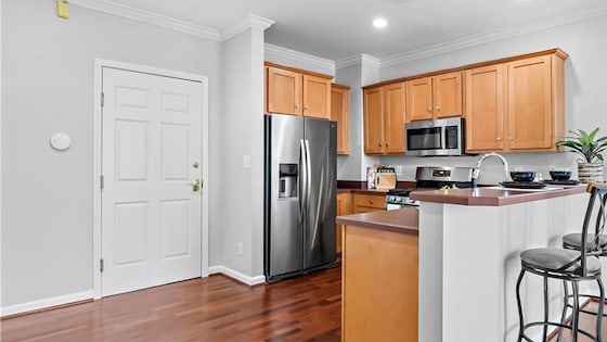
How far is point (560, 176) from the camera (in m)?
3.010
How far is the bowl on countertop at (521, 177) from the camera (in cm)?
263.5
